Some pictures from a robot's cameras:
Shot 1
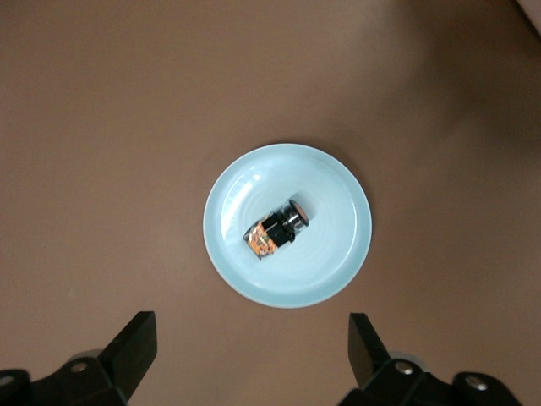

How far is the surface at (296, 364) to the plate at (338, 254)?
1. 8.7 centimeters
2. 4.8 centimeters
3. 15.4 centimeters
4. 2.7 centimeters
3
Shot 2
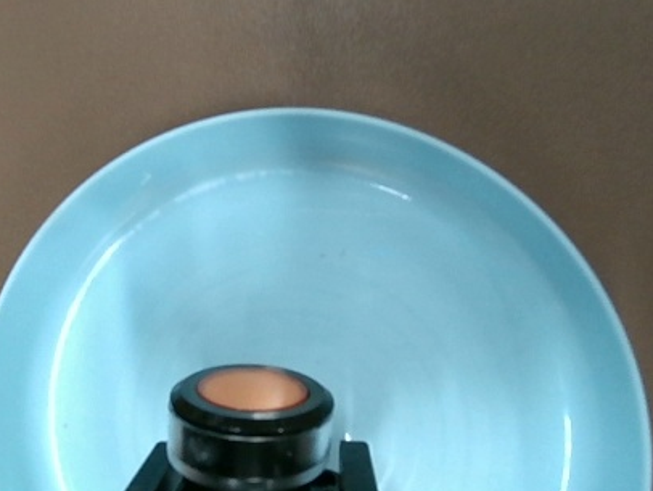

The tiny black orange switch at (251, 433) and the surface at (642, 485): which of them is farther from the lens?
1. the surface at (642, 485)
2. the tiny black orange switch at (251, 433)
1
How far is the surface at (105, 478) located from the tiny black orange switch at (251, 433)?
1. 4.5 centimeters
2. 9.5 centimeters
2
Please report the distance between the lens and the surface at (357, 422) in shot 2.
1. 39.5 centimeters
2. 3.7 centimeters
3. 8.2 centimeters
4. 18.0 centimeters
4
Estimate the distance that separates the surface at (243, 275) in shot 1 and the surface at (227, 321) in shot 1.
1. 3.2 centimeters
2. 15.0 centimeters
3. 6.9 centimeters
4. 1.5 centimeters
3
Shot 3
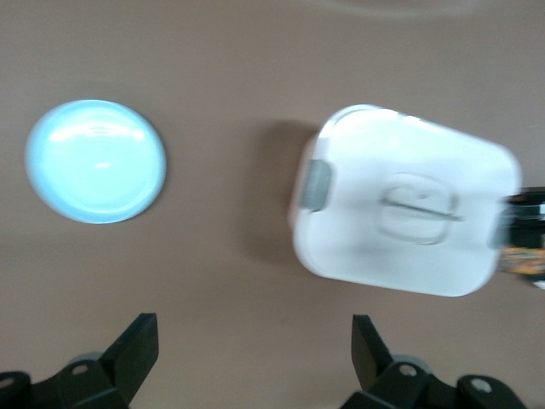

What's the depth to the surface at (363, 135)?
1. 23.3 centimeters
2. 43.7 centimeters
2
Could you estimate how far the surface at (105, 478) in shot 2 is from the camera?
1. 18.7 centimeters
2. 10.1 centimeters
1
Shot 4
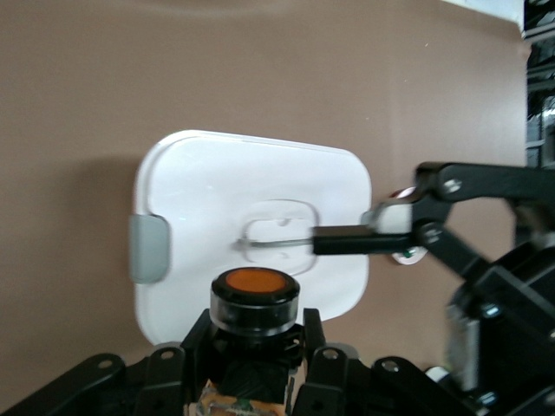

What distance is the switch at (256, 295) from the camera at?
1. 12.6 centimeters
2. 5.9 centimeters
1
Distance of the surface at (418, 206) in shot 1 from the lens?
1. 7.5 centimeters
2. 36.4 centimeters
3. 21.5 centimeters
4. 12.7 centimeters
2
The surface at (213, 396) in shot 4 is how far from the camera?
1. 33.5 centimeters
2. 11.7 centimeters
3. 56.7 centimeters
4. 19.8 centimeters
2
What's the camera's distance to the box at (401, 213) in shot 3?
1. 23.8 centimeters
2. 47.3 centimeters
2
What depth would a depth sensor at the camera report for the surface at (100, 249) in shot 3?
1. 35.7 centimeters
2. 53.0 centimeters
2
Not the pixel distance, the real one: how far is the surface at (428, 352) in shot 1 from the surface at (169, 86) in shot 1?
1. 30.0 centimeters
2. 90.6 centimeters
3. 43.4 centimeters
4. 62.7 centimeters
3
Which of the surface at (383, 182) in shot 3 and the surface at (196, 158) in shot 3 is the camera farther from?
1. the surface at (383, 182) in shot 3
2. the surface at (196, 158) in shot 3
2
